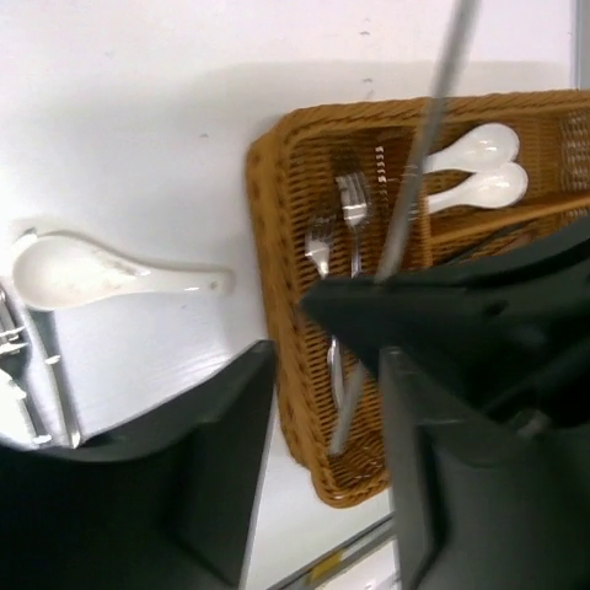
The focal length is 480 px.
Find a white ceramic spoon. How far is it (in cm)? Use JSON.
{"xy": [64, 271], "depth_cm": 27.3}
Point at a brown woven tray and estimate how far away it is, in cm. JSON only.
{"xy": [563, 125], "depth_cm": 50.5}
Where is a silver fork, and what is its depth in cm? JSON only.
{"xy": [323, 221], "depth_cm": 36.6}
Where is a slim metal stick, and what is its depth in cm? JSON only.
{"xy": [462, 25], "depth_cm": 42.6}
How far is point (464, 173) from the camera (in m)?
0.449
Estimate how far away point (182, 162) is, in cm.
31.2
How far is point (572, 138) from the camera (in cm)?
50.4
